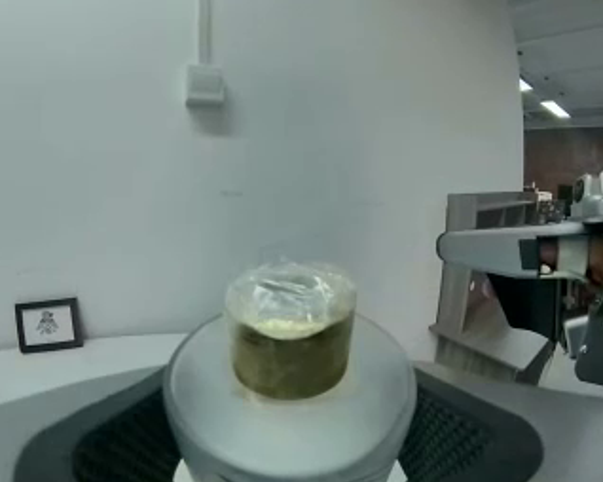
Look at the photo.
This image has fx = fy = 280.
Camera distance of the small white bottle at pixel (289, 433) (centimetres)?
6.0
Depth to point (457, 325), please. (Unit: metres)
1.196
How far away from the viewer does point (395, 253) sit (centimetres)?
106.0
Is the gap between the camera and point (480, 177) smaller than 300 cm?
Yes
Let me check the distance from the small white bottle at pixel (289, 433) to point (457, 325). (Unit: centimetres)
138.4
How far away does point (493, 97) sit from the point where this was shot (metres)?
1.329
